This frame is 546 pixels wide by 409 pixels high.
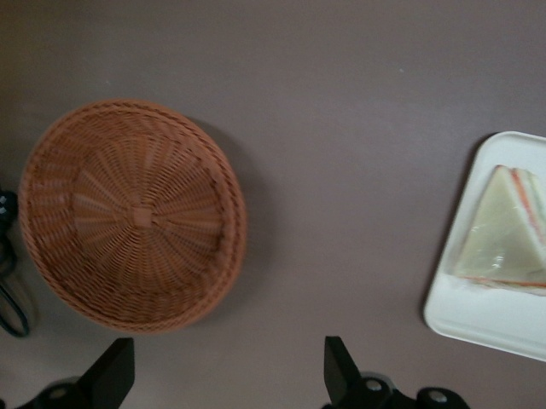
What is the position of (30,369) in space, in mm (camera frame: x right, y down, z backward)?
(-387, 255, -522)

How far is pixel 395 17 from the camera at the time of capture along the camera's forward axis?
0.381 meters

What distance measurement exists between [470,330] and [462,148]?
9.22 inches

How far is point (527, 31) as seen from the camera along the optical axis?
1.209 ft

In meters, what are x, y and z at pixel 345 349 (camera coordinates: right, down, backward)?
(0.028, 0.056, -0.131)

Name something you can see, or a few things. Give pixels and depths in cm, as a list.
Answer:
- basket (132,213): 43.8 cm
- sandwich (503,234): 39.8 cm

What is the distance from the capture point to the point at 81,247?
1.511 feet

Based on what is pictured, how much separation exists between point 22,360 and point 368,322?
0.537m

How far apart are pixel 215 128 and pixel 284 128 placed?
89mm

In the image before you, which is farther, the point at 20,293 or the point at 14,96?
the point at 20,293

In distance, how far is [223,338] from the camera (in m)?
0.474

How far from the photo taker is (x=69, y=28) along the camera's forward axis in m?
0.427

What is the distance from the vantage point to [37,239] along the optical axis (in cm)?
42.6

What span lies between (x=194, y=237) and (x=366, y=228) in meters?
0.224

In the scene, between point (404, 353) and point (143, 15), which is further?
point (404, 353)

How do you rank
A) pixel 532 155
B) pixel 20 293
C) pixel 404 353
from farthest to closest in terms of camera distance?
pixel 20 293 > pixel 404 353 > pixel 532 155

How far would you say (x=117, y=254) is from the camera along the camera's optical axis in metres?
0.452

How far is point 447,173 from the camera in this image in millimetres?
402
